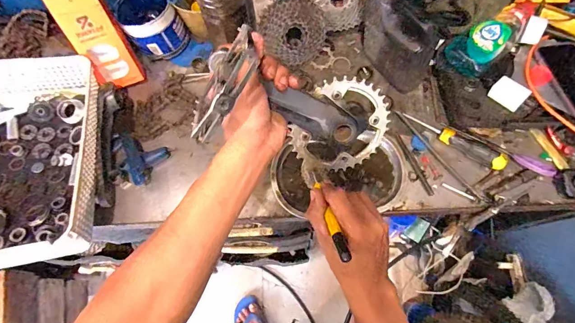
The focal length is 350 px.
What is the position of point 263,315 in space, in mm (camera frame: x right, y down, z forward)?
(-87, 557, 1313)

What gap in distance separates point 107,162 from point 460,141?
59.9cm

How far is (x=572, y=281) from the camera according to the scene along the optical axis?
0.860 m

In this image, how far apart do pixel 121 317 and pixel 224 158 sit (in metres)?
0.170

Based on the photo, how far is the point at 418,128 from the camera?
0.620m

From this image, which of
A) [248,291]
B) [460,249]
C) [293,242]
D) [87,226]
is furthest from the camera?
[248,291]

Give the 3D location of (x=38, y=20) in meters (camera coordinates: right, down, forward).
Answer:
(-0.479, -0.273, 0.682)

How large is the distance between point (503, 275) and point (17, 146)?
1.252m

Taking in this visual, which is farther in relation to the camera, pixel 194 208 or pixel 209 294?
pixel 209 294

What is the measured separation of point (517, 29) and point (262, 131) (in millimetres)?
498

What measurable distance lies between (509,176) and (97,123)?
702mm

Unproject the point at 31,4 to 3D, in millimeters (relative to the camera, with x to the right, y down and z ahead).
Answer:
(-488, -301, 676)

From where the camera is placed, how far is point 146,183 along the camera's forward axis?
62.1 centimetres

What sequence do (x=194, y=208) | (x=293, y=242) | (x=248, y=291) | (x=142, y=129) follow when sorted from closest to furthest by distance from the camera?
1. (x=194, y=208)
2. (x=142, y=129)
3. (x=293, y=242)
4. (x=248, y=291)

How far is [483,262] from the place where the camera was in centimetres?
112.8

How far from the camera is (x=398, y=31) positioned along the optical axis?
1.699 ft

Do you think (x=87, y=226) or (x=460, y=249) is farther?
(x=460, y=249)

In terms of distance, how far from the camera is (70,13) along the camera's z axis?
56.6 cm

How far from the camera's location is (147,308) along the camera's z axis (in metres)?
0.340

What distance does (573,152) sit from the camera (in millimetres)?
584

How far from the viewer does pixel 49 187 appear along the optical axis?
0.578 metres

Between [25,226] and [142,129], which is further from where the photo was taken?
[142,129]

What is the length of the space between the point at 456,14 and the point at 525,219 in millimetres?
711
